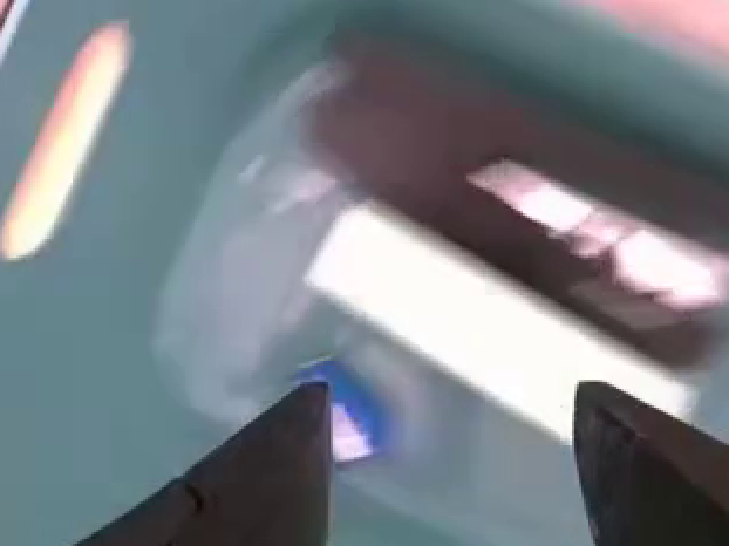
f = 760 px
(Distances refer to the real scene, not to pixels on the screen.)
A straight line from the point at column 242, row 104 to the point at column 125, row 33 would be 7.4 cm long.
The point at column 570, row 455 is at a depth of 26.0 cm.
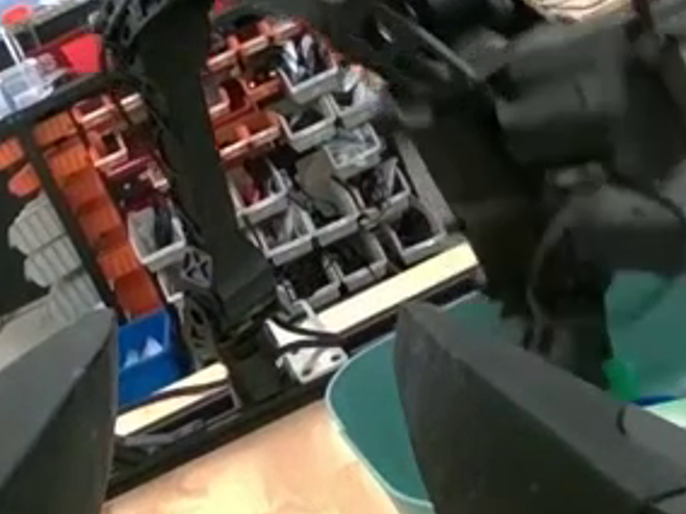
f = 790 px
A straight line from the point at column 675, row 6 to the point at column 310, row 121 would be 352.1 cm long.
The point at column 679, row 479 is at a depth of 6.8 cm.
